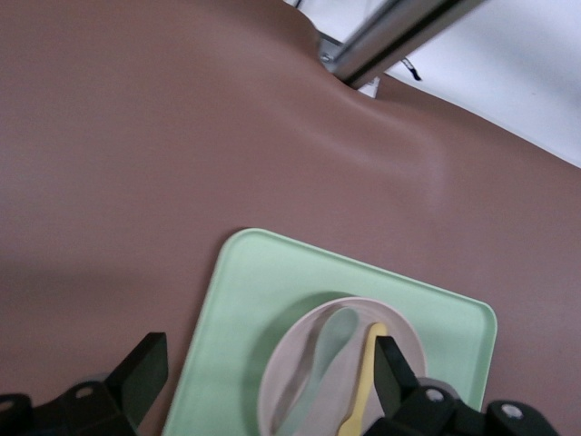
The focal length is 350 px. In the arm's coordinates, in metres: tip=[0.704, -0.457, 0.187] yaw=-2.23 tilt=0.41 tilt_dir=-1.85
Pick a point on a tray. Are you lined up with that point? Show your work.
Tray: pixel (270, 277)
Going straight down, the gripper lands at: (211, 299)
Gap right in the image ≈ 0.060 m
Gap up in the image ≈ 0.017 m
Image right, in the arm's axes = (cos(yaw), sin(yaw)) = (cos(-2.23), sin(-2.23)) = (-0.612, -0.790)
Image up, in the arm's axes = (-sin(yaw), cos(yaw)) = (0.790, -0.612)
Move = gap right × image right + gap up × image up = 0.060 × (-0.612, -0.790) + 0.017 × (0.790, -0.612) = (-0.023, -0.058) m
Goal = tip + move = (0.704, -0.457) + (-0.023, -0.058) = (0.681, -0.515) m
Distance to move = √((-0.023)² + (-0.058)²) = 0.062 m
Lined up (within 0.02 m)? 0.062 ≥ 0.02, so no
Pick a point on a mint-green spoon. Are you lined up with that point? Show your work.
Mint-green spoon: pixel (339, 327)
Going straight down, the gripper lands at: (211, 299)
Gap right in the image ≈ 0.129 m
Gap up in the image ≈ -0.037 m
Image right, in the arm's axes = (cos(yaw), sin(yaw)) = (cos(-2.23), sin(-2.23)) = (-0.612, -0.790)
Image up, in the arm's axes = (-sin(yaw), cos(yaw)) = (0.790, -0.612)
Move = gap right × image right + gap up × image up = 0.129 × (-0.612, -0.790) + (-0.037) × (0.790, -0.612) = (-0.108, -0.079) m
Goal = tip + move = (0.704, -0.457) + (-0.108, -0.079) = (0.596, -0.536) m
Distance to move = √((-0.108)² + (-0.079)²) = 0.134 m
Lined up (within 0.02 m)? 0.134 ≥ 0.02, so no
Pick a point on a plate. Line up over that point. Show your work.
Plate: pixel (285, 376)
Going straight down, the gripper lands at: (211, 299)
Gap right in the image ≈ 0.070 m
Gap up in the image ≈ -0.080 m
Image right, in the arm's axes = (cos(yaw), sin(yaw)) = (cos(-2.23), sin(-2.23)) = (-0.612, -0.790)
Image up, in the arm's axes = (-sin(yaw), cos(yaw)) = (0.790, -0.612)
Move = gap right × image right + gap up × image up = 0.070 × (-0.612, -0.790) + (-0.080) × (0.790, -0.612) = (-0.106, -0.006) m
Goal = tip + move = (0.704, -0.457) + (-0.106, -0.006) = (0.598, -0.463) m
Distance to move = √((-0.106)² + (-0.006)²) = 0.106 m
Lined up before the move (within 0.02 m)? 0.106 ≥ 0.02, so no
